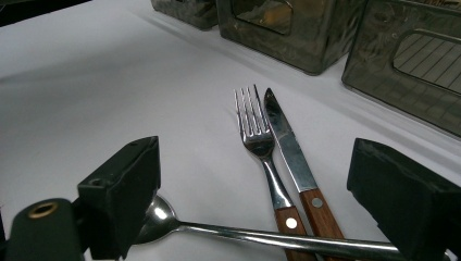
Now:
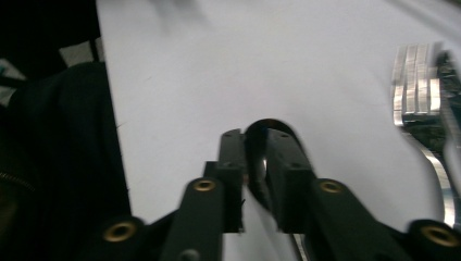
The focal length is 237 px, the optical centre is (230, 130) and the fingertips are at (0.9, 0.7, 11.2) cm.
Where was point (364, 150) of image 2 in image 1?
[223, 169]
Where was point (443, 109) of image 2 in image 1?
[271, 127]
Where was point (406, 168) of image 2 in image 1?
[251, 174]
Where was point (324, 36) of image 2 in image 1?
[191, 91]
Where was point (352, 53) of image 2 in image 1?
[212, 100]
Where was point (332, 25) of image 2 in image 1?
[196, 82]
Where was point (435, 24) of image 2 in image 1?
[265, 72]
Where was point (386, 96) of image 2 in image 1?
[236, 126]
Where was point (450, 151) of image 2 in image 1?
[277, 156]
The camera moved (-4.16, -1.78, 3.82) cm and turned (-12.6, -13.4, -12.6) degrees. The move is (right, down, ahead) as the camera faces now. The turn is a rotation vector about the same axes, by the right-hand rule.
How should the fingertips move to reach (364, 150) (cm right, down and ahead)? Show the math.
In image 1: (223, 169)
Lens distortion: small
Without the rotation = (223, 169) rotated by (12.6, 13.4, 12.6) degrees = (276, 121)
Disparity in x = 276 - 364 = -88 px
Pixels from centre = 276 - 230 = 46 px
Depth = (focal length * move right - pixels from centre * move ahead) / disparity = (237 * (-4.16) - 46 * 3.82) / (-88) = (-985.92 - 175.72) / (-88) = -1161.64 / (-88) = 13.2 cm
Right of the camera = (x - centre x) * depth / focal length = (364 - 230) * 13.2 / 237 = 7.5 cm
Down from the camera = (y - centre y) * depth / focal length = (150 - 130) * 13.2 / 237 = 1.1 cm
From the fingertips = (right, down, depth) - fingertips = (7.5, 1.1, 13.2) - (0.9, 0.7, 11.2) = (6.6, 0.4, 2.0) cm
Between the fingers? no
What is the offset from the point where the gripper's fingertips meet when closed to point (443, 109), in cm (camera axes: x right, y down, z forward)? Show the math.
In image 1: (271, 127)
Lens distortion: small
Without the rotation = (271, 127) rotated by (12.6, 13.4, 12.6) degrees = (339, 88)
Disparity in x = 339 - 443 = -104 px
Pixels from centre = 339 - 230 = 109 px
Depth = (focal length * move right - pixels from centre * move ahead) / disparity = (237 * (-4.16) - 109 * 3.82) / (-104) = (-985.92 - 416.38) / (-104) = -1402.3 / (-104) = 13.5 cm
Right of the camera = (x - centre x) * depth / focal length = (443 - 230) * 13.5 / 237 = 12.1 cm
Down from the camera = (y - centre y) * depth / focal length = (109 - 130) * 13.5 / 237 = -1.2 cm
From the fingertips = (right, down, depth) - fingertips = (12.1, -1.2, 13.5) - (0.9, 0.7, 11.2) = (11.2, -1.9, 2.3) cm
Between the fingers? no
